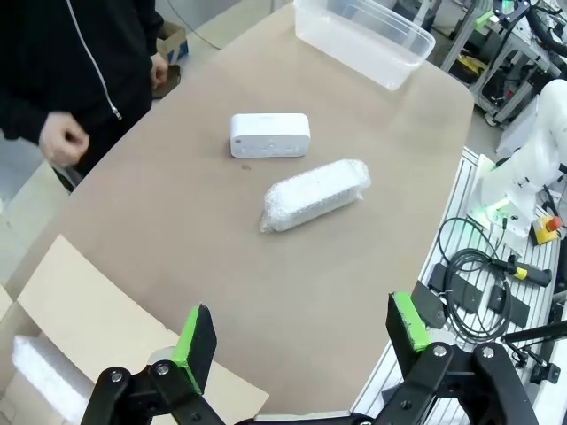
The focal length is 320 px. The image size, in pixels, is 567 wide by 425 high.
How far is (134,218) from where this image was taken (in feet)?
1.64

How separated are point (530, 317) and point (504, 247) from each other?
213mm

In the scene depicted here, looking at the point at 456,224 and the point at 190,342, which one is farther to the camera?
the point at 456,224

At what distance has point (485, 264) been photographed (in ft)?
2.27

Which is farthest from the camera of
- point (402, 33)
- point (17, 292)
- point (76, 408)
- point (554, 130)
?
point (402, 33)

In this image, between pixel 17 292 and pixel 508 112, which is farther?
pixel 508 112

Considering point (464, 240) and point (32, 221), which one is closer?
point (464, 240)

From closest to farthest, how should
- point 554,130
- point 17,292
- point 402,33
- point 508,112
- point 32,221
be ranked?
point 17,292 → point 554,130 → point 402,33 → point 32,221 → point 508,112

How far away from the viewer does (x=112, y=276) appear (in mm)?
458

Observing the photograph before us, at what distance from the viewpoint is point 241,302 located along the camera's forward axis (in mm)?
469

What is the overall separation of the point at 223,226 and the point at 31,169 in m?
1.63

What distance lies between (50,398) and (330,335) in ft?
1.40

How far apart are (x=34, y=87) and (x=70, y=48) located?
0.11 meters

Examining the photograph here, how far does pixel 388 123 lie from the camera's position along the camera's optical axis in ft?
2.11

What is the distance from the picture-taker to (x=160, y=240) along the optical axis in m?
0.49

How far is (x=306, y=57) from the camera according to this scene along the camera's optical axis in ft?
2.28

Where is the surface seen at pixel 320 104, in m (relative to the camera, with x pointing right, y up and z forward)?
(0.080, 0.228, 0.638)

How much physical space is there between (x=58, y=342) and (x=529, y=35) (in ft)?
7.60

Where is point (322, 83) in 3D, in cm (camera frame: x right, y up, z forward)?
(8.9, 28.9, 66.6)

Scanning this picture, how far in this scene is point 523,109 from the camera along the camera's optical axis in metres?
1.72

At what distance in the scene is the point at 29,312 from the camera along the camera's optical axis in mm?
318

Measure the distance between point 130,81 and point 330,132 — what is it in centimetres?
45.7

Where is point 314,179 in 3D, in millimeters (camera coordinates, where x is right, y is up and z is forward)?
(48, 53, 477)
